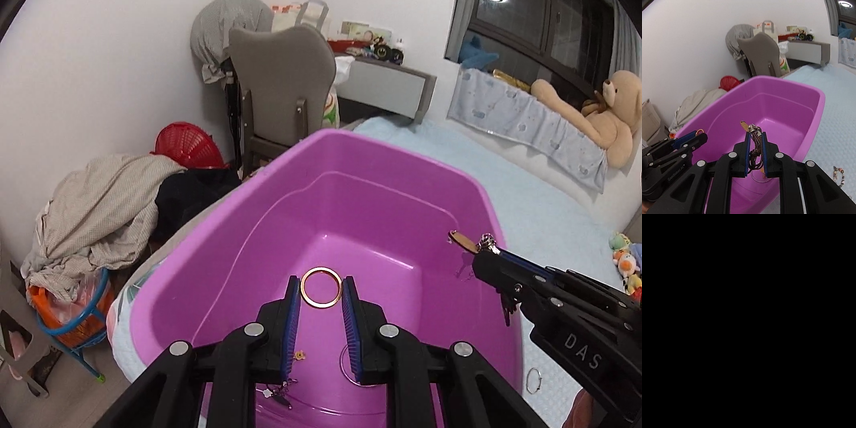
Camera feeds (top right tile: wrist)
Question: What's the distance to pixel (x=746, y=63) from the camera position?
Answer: 116.7 centimeters

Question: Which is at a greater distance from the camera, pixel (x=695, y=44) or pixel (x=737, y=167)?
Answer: pixel (x=695, y=44)

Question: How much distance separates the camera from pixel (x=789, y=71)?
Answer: 88.0 centimeters

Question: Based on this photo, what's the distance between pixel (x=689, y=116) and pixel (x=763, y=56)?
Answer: 85.9 centimeters

